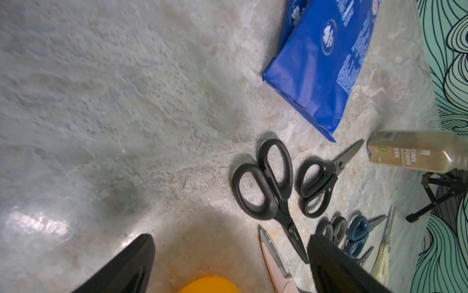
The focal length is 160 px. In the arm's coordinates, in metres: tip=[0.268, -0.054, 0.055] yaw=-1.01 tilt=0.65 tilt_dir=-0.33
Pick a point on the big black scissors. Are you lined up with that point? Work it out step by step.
Big black scissors: at (273, 209)
Spot straight below the gripper: (201, 210)
Error right in the image ≈ 0.070 m
Error up in the image ≈ -0.011 m
Image right, in the arm's axes = (cos(yaw), sin(yaw)) = (cos(-1.01), sin(-1.01)) = (0.532, -0.847)
Image up, in the arm's axes = (-sin(yaw), cos(yaw)) = (0.847, 0.532)
Move = error right × image right + error up × image up = 0.070 × (0.532, -0.847) + (-0.011) × (0.847, 0.532) = (0.028, -0.065) m
Target = tip + move = (0.268, -0.054) + (0.028, -0.065) = (0.296, -0.119) m
Distance to move = √(0.028² + (-0.065)²) = 0.071 m
Lined up (within 0.02 m)? 0.071 ≥ 0.02, so no
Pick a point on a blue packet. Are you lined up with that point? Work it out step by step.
Blue packet: at (312, 71)
Spot straight below the gripper: (201, 210)
Error right in the image ≈ 0.103 m
Error up in the image ≈ 0.114 m
Image right, in the arm's axes = (cos(yaw), sin(yaw)) = (cos(-1.01), sin(-1.01)) = (0.532, -0.847)
Image up, in the arm's axes = (-sin(yaw), cos(yaw)) = (0.847, 0.532)
Move = error right × image right + error up × image up = 0.103 × (0.532, -0.847) + 0.114 × (0.847, 0.532) = (0.151, -0.027) m
Target = tip + move = (0.268, -0.054) + (0.151, -0.027) = (0.419, -0.081) m
Distance to move = √(0.151² + (-0.027)²) = 0.153 m
Lined up (within 0.02 m)? 0.153 ≥ 0.02, so no
